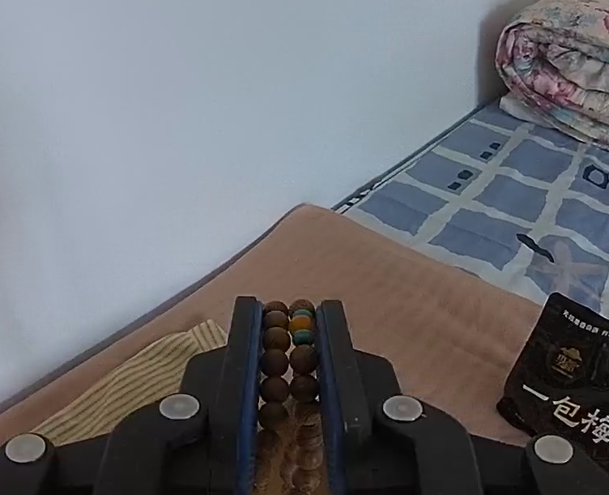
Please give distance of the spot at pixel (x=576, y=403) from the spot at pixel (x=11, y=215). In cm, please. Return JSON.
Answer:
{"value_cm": 56}
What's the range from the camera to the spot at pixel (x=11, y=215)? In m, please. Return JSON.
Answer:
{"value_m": 0.41}
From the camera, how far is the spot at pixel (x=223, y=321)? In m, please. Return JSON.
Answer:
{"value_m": 0.58}
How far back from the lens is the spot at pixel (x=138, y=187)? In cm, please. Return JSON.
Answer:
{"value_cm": 52}
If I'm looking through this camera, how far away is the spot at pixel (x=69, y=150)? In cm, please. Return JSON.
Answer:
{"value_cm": 43}
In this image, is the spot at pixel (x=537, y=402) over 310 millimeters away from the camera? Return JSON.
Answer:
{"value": true}
